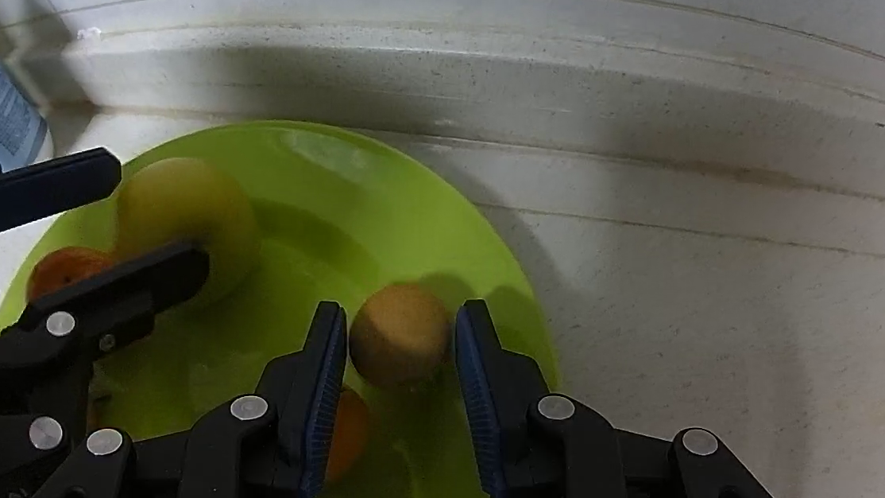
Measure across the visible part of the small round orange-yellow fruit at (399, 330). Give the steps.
Physical size ~ 2.6 cm
Endpoints: (399, 283), (399, 387)
Size in pixels = 387 - 283 = 104 px
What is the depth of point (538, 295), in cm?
15.5
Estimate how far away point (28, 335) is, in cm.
7.8
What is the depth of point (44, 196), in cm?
12.9
